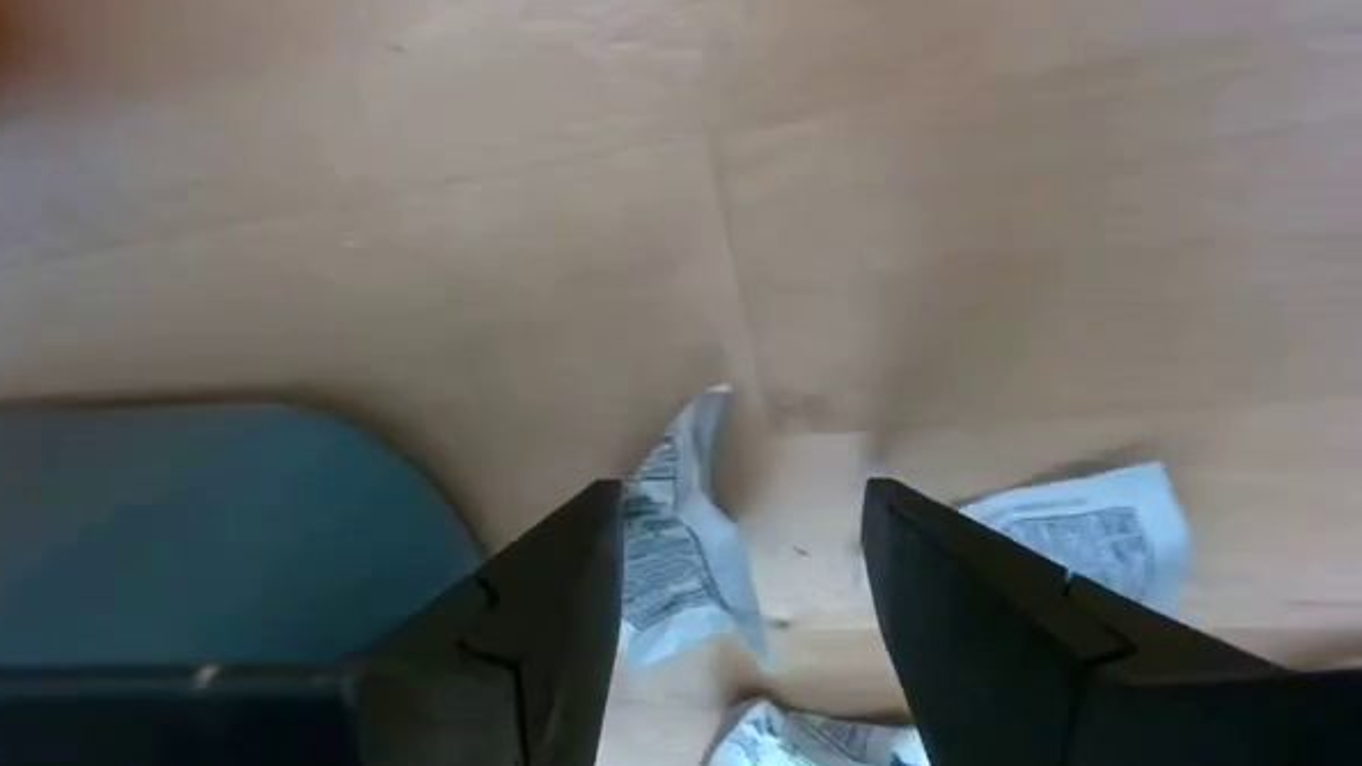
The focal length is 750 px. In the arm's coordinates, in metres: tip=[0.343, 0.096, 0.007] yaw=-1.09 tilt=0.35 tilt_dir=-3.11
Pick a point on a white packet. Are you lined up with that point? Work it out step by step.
White packet: pixel (689, 574)
Going straight down, the gripper lands at: (744, 464)
Error right in the image ≈ -0.007 m
Error up in the image ≈ -0.014 m
Image right, in the arm's axes = (cos(yaw), sin(yaw)) = (cos(-1.09), sin(-1.09)) = (0.462, -0.887)
Image up, in the arm's axes = (-sin(yaw), cos(yaw)) = (0.887, 0.462)
Move = error right × image right + error up × image up = -0.007 × (0.462, -0.887) + (-0.014) × (0.887, 0.462) = (-0.016, 0.000) m
New position = tip + move = (0.343, 0.096) + (-0.016, 0.000) = (0.327, 0.096) m
Distance to move = √((-0.016)² + 0.000²) = 0.016 m
Lined up (within 0.02 m)? 0.016 < 0.02, so yes
